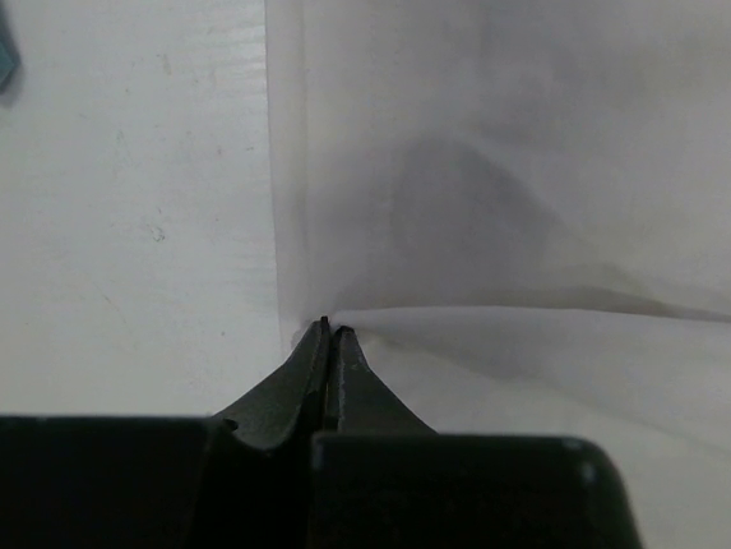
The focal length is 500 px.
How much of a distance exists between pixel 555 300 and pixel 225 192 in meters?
0.109

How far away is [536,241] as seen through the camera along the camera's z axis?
0.495 ft

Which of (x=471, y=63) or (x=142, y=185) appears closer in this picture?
(x=471, y=63)

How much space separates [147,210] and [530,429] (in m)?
0.151

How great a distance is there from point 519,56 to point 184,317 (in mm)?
134

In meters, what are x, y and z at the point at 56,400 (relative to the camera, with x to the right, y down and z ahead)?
(-0.125, 0.051, 0.198)

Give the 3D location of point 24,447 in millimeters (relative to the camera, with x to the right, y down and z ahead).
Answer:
(-23, 12, 32)

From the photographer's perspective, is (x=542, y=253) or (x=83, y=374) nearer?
(x=542, y=253)

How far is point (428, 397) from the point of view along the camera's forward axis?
178mm

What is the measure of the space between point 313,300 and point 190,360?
2.15 inches

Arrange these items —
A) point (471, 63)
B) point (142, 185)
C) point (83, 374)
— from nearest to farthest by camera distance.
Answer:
point (471, 63), point (142, 185), point (83, 374)

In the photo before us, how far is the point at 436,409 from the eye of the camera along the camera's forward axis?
0.180m

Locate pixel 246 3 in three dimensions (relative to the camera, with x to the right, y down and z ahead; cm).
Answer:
(-3.2, -7.2, 13.2)

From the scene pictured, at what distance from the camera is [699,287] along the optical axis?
15.1 cm

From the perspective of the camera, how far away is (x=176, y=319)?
0.176 meters

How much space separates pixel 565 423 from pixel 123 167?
17.1 centimetres

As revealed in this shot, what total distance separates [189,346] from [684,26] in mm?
177

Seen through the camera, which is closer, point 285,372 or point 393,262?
point 285,372

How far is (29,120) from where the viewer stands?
0.494ft

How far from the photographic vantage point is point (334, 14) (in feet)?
0.429

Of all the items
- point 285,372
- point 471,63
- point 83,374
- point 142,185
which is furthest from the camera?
point 83,374

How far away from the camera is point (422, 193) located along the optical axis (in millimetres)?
148

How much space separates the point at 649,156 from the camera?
0.138 m
